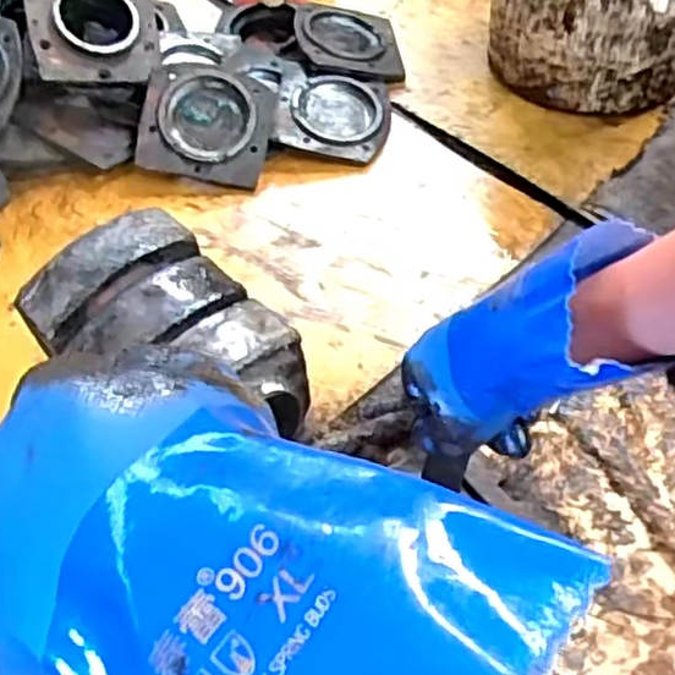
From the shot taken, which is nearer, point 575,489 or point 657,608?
point 657,608

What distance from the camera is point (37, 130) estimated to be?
986mm

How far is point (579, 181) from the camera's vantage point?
2.924 ft

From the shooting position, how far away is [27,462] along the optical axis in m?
0.23

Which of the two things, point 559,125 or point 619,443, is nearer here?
point 619,443

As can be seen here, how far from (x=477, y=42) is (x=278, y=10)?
0.27 metres

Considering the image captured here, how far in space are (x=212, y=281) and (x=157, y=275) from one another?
0.05 meters

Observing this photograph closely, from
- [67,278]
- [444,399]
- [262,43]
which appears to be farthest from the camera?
[262,43]

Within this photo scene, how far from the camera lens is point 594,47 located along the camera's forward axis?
872 millimetres

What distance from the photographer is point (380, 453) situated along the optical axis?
2.367 feet

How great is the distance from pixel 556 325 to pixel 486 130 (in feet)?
2.03

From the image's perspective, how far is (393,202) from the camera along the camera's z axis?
0.92 meters

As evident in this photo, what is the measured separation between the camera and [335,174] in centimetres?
95.7

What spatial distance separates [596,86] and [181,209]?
1.630 feet

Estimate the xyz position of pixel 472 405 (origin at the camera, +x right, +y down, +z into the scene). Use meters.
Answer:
(0.079, 0.039, 0.470)

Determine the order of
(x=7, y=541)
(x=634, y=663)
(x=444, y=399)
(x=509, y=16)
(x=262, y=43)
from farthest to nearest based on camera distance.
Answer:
(x=262, y=43), (x=509, y=16), (x=634, y=663), (x=444, y=399), (x=7, y=541)

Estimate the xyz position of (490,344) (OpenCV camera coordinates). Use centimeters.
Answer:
(8.1, 0.4, 42.8)

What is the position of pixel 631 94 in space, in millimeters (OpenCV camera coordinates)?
(338, -279, 918)

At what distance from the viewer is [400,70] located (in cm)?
100.5

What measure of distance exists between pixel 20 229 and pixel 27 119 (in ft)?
0.46

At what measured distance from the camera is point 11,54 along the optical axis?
0.96 m

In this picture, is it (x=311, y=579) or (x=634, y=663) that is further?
(x=634, y=663)

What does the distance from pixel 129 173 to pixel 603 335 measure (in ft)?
2.40
